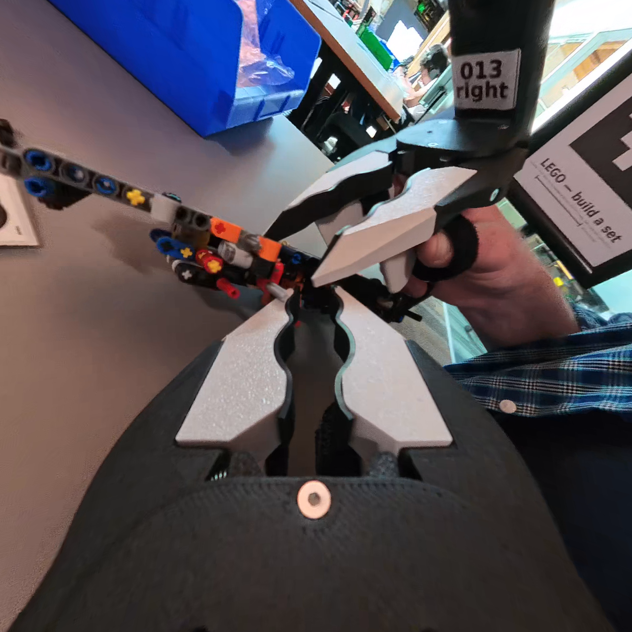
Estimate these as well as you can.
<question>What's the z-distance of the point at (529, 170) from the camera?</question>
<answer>Its depth is about 0.427 m.</answer>
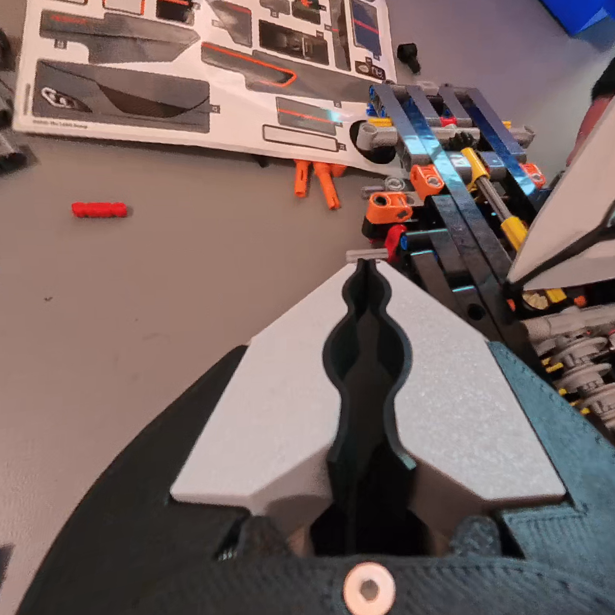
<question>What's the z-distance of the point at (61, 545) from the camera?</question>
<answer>Its depth is about 0.064 m.</answer>
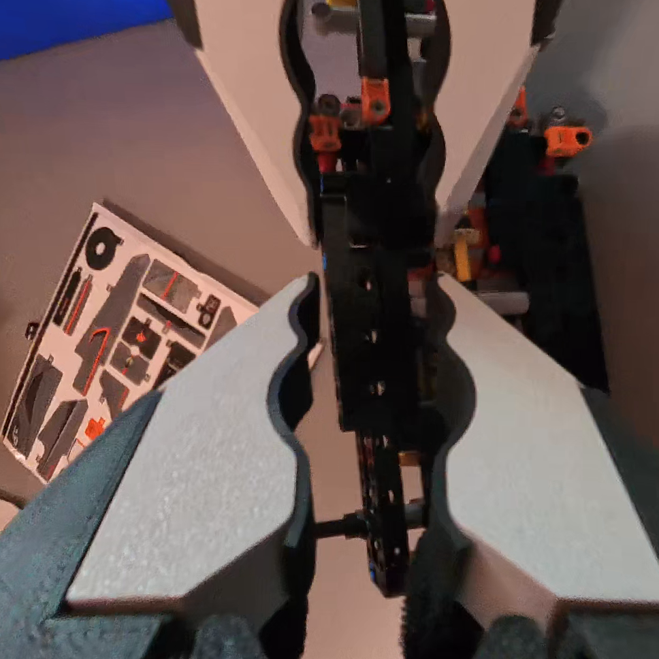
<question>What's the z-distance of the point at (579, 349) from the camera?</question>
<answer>Its depth is about 0.176 m.</answer>
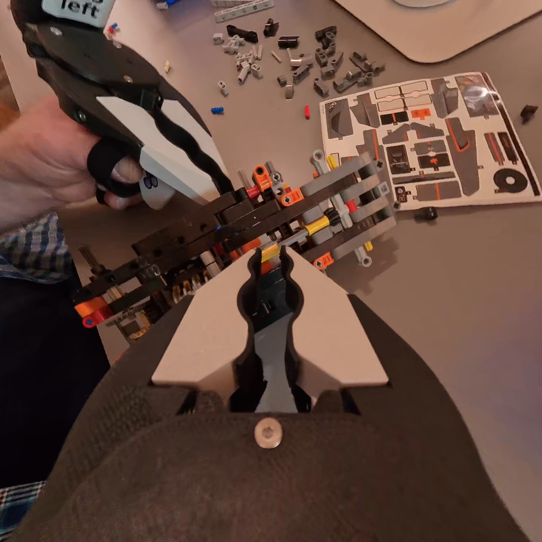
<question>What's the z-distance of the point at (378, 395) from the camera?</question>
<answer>Its depth is about 0.060 m.</answer>
